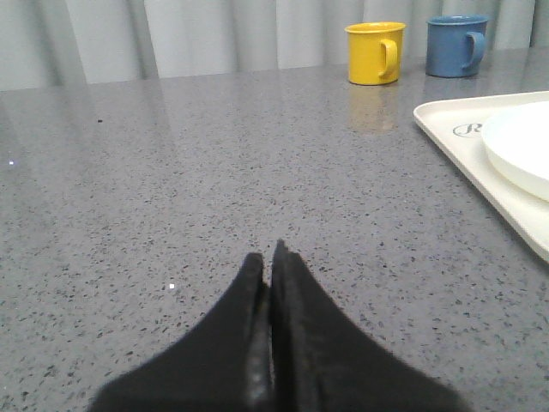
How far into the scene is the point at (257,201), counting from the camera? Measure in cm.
30.0
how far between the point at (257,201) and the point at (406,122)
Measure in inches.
7.9
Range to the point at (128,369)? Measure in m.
0.178
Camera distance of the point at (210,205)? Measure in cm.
29.9
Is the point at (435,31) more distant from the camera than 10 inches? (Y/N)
Y
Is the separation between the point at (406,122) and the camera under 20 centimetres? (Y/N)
N
